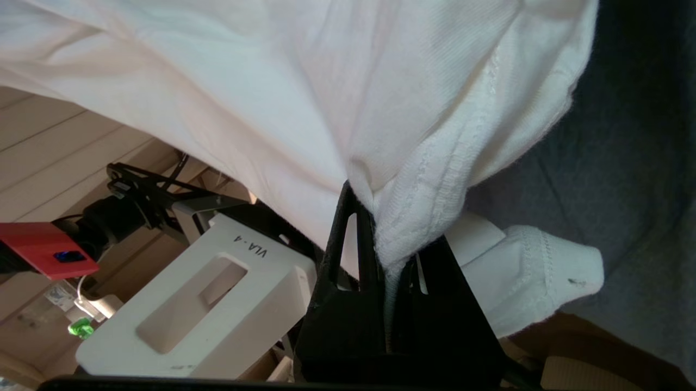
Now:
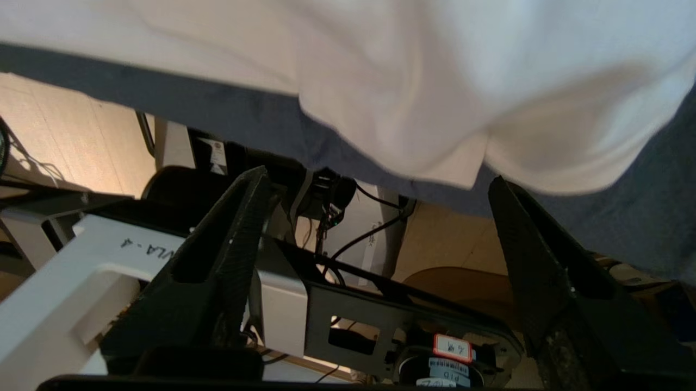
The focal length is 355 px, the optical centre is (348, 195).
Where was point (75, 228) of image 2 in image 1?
[210, 222]
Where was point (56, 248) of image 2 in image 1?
[200, 233]
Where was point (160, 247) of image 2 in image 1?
[258, 245]
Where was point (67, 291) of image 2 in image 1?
[198, 268]
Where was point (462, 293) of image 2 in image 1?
[564, 326]
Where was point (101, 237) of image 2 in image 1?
[223, 231]
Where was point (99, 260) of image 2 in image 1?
[219, 249]
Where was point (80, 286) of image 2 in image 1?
[206, 265]
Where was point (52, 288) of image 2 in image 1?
[190, 264]
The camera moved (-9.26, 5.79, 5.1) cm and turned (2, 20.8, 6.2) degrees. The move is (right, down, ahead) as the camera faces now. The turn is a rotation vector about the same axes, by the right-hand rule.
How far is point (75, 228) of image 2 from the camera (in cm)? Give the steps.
Same point in image 1: (210, 222)
Lens distortion: small
Corrected for the turn = (210, 222) rotated by (-2, -20.8, -6.2) degrees = (33, 270)
Parallax in x = 33 - 75 = -42 px
Pixels from centre = 33 - 348 = -315 px
Depth = (focal length · move right - pixels from centre · move ahead) / parallax = (355 · (-9.26) - (-315) · 5.1) / (-42) = (-3287.3 - (-1606.5)) / (-42) = -1680.8 / (-42) = 40.0 cm
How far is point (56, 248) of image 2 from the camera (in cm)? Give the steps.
Same point in image 1: (200, 233)
Lens distortion: small
Corrected for the turn = (200, 233) rotated by (-2, -20.8, -6.2) degrees = (19, 286)
Parallax in y = 286 - 248 = 38 px
Pixels from centre = 286 - 195 = 91 px
Depth = (focal length · move down - pixels from centre · move ahead) / parallax = (355 · 5.79 - 91 · 5.1) / 38 = (2055.45 - 464.1) / 38 = 1591.35 / 38 = 41.9 cm
